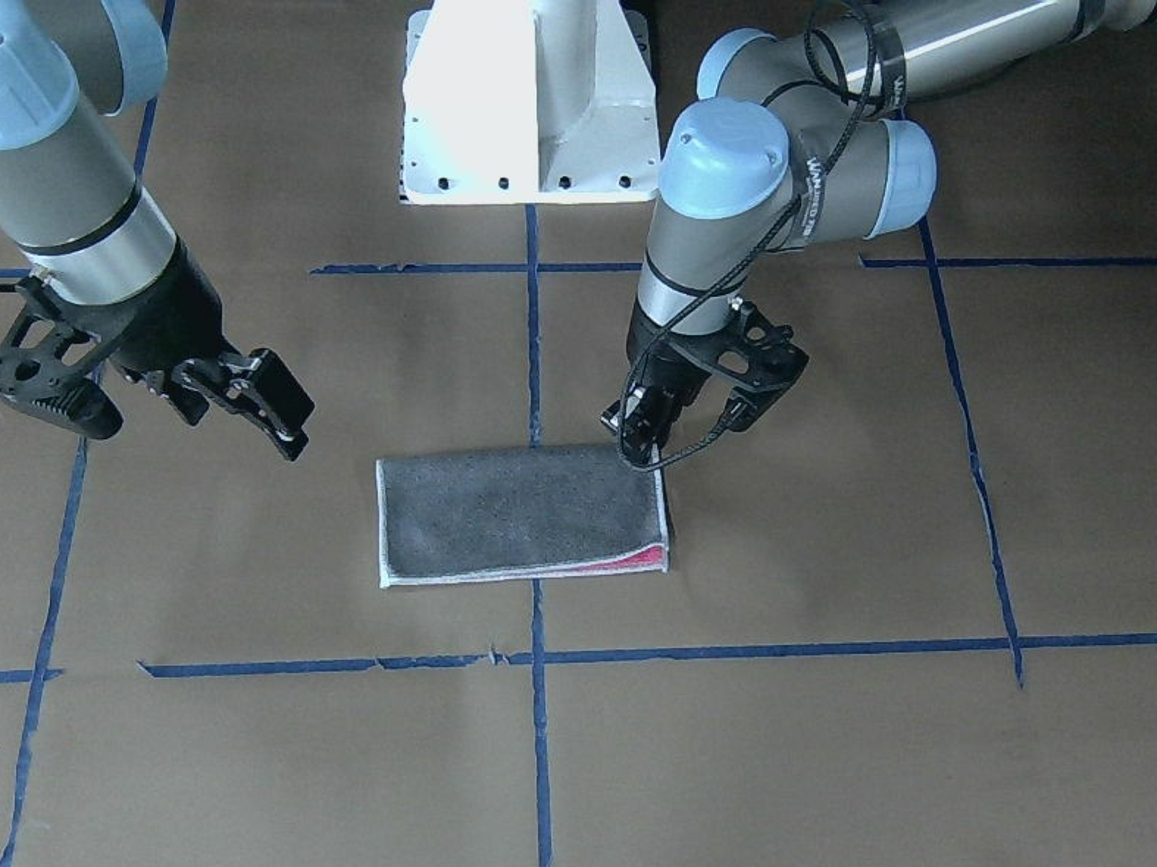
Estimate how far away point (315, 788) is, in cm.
78.3
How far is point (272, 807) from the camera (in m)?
0.78
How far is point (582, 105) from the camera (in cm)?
103.8
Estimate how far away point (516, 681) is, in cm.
82.5
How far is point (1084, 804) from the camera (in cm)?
80.8
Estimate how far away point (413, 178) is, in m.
1.02
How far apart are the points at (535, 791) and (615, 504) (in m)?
0.25
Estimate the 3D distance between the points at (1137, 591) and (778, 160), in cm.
51.8
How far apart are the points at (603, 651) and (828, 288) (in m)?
0.44
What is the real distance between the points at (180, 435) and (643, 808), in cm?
52.1
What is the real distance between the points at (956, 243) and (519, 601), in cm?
58.1
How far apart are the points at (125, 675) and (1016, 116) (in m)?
1.05
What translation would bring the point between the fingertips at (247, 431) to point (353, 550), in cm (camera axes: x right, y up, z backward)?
4.4, -8.8, -13.0
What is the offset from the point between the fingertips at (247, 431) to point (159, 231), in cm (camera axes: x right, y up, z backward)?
1.2, 9.3, 17.3
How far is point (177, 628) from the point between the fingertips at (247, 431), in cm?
20.2
